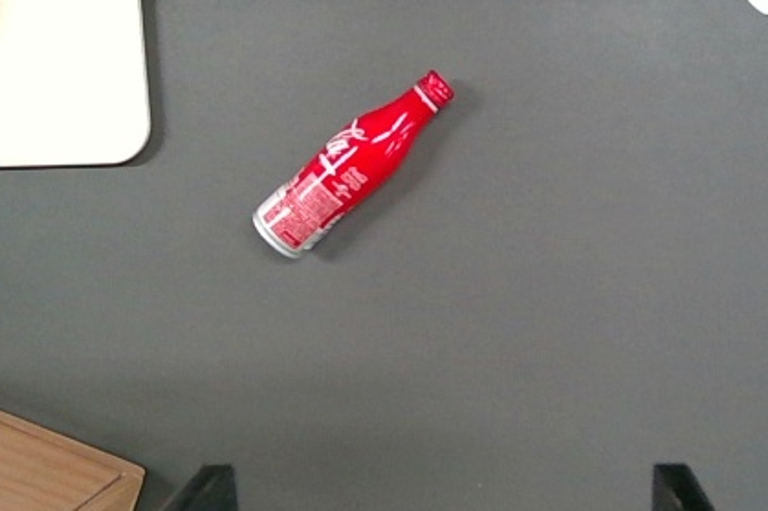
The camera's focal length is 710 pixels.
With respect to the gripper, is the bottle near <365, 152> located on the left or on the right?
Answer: left
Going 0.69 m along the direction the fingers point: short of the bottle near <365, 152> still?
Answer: nope
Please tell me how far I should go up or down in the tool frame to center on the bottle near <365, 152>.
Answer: up 0.066 m
